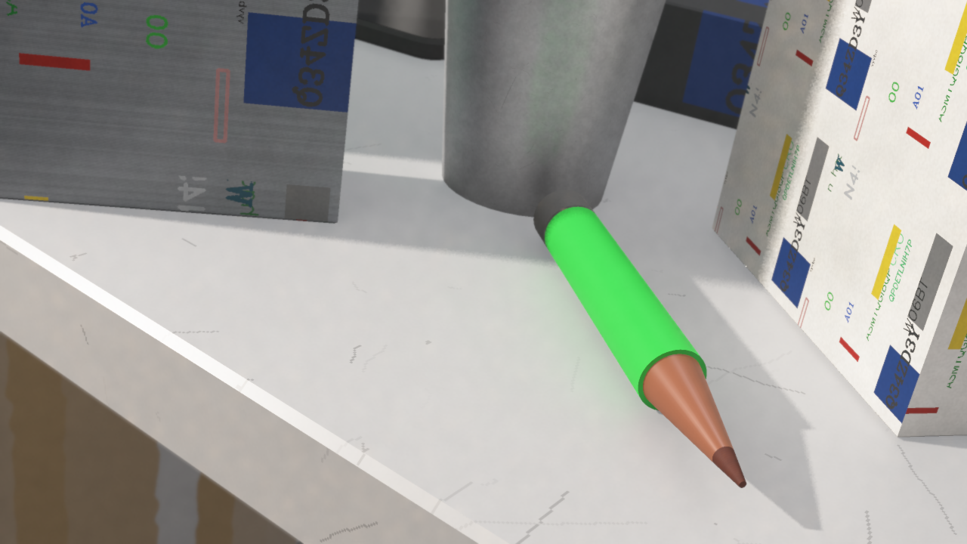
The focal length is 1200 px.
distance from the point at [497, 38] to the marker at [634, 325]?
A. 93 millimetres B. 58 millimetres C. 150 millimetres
A
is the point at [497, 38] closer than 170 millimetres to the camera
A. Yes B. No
B
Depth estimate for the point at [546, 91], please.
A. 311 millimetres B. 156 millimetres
A
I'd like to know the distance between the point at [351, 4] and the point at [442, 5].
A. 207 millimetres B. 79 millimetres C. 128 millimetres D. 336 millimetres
A
